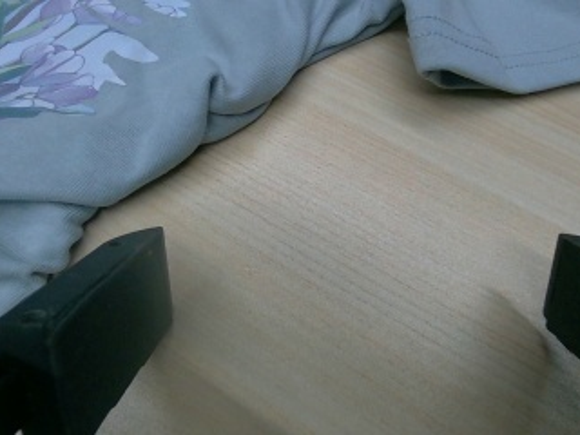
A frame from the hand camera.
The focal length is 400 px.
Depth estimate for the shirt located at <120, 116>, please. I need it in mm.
roughly 121 mm
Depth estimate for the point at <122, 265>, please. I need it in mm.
roughly 71 mm
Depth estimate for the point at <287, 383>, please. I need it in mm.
roughly 91 mm
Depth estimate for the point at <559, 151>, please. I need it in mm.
roughly 120 mm
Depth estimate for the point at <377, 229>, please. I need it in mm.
roughly 109 mm
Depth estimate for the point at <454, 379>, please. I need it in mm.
roughly 90 mm
